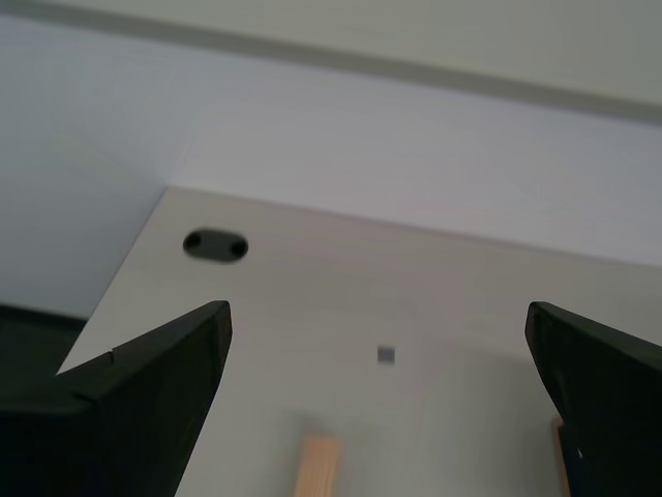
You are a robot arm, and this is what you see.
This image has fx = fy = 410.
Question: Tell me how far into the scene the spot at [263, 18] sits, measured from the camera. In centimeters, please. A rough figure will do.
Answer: 43 cm

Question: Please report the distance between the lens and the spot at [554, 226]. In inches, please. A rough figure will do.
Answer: 27 in

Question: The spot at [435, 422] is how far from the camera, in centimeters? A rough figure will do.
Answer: 49 cm

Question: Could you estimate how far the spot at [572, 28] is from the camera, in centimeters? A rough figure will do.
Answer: 41 cm

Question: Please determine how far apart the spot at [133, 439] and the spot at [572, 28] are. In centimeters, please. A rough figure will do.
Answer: 51 cm

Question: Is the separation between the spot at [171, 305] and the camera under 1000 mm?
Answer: Yes

